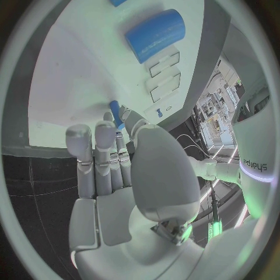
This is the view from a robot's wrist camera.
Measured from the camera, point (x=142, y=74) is 117 millimetres away.
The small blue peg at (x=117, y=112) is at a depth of 129 millimetres.
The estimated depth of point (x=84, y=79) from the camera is 81 millimetres.
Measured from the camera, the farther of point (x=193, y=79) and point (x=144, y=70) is point (x=193, y=79).
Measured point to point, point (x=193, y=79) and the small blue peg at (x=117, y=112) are 230 millimetres apart.
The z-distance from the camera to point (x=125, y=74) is 105 millimetres.
